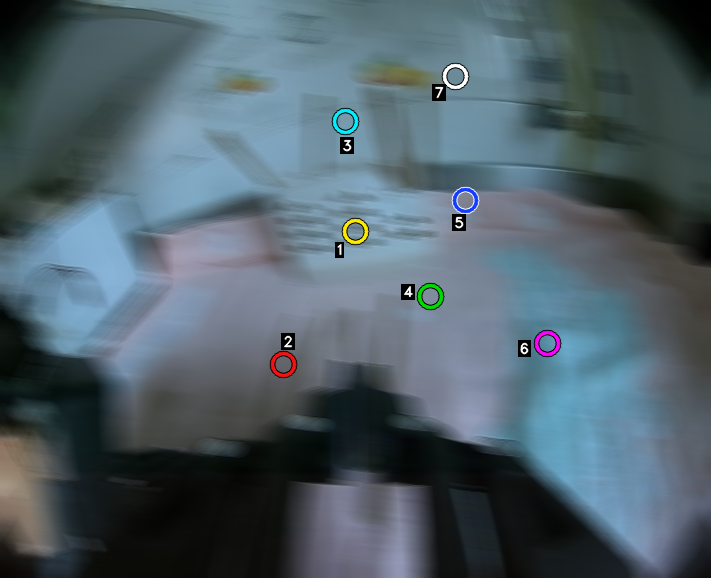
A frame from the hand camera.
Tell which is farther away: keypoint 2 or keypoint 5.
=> keypoint 5
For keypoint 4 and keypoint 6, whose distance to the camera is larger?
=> keypoint 4
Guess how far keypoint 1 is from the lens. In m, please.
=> approx. 0.322 m
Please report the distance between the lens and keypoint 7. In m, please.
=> approx. 0.285 m
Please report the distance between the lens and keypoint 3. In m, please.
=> approx. 0.357 m
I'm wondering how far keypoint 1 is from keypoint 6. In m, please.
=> approx. 0.244 m
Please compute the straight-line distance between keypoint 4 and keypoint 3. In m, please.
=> approx. 0.296 m
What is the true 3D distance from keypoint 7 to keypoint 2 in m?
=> approx. 0.458 m
